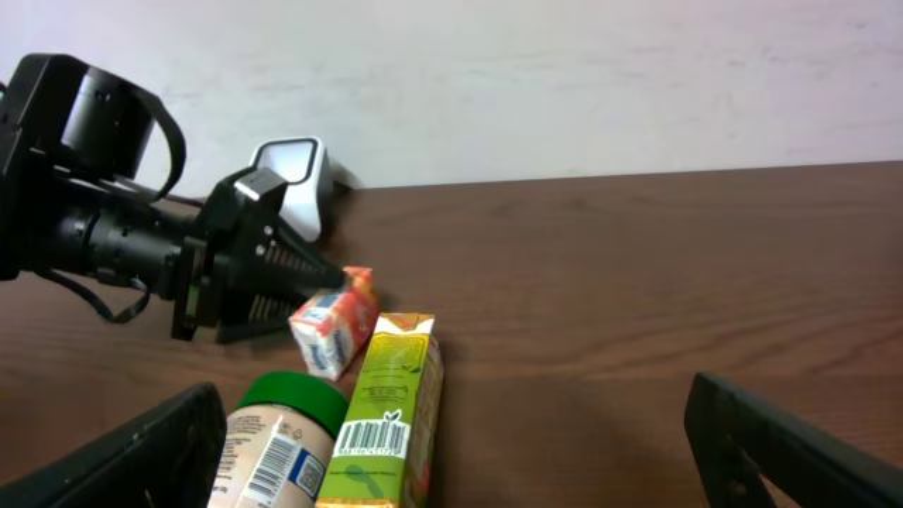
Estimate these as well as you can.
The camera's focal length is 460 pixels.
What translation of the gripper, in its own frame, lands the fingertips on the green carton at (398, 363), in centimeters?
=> Left: 2.8cm; down: 9.4cm; forward: 13.8cm.
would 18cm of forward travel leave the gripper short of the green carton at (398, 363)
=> No.
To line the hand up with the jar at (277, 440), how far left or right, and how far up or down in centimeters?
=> Left: 8.0cm; down: 9.8cm.
